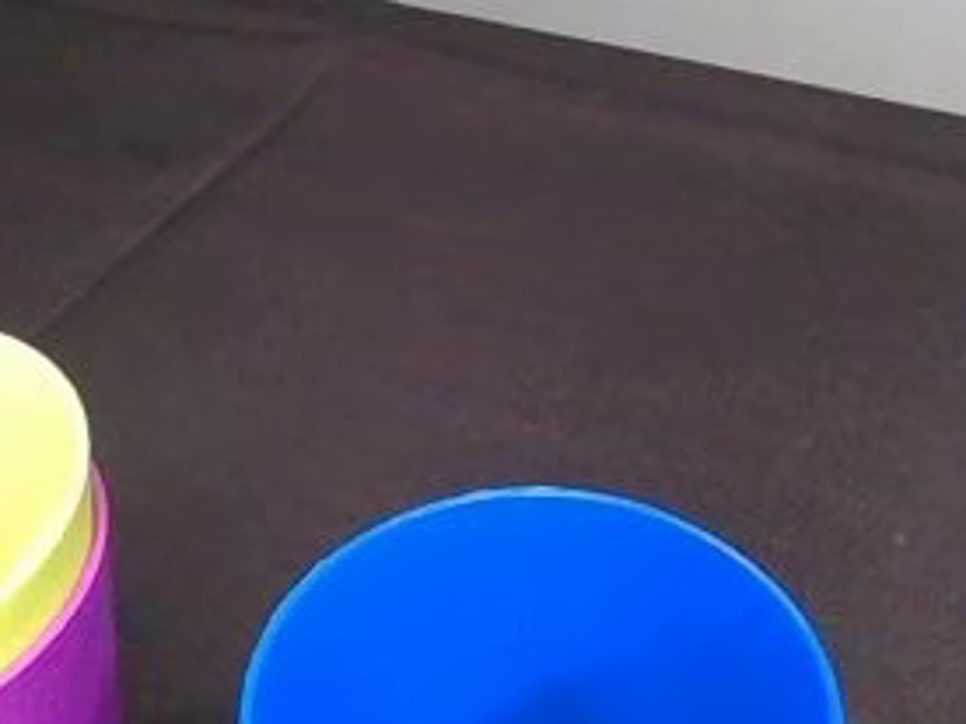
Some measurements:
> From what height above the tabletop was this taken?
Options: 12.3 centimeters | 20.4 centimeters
20.4 centimeters
